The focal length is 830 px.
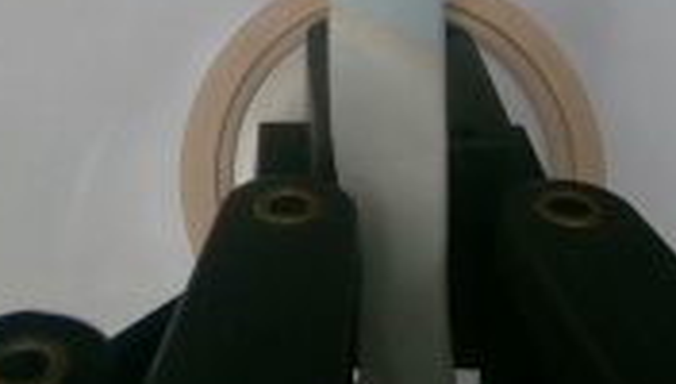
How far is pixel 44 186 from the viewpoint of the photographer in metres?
0.24

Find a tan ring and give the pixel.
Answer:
(232, 117)

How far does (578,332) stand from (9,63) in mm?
210

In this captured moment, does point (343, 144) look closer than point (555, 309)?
No

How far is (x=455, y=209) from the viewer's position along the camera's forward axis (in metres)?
0.09

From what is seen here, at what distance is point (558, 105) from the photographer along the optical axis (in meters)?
0.16

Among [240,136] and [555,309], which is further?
[240,136]

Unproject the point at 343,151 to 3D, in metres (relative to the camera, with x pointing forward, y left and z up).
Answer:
(0.089, -0.001, 0.004)

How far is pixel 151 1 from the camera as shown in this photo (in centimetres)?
24.1

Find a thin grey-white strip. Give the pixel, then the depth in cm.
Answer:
[389, 117], 8.9 cm

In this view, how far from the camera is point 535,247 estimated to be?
7.5cm

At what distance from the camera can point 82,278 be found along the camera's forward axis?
9.32 inches

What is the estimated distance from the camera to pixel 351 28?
8.9 centimetres

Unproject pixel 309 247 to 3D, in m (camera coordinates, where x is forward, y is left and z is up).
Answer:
(0.075, 0.003, -0.005)

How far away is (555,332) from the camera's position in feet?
0.23

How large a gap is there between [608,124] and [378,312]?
19.2cm

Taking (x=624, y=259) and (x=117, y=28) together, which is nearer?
(x=624, y=259)

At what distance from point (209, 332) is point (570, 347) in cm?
2.8

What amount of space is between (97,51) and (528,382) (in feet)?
0.63
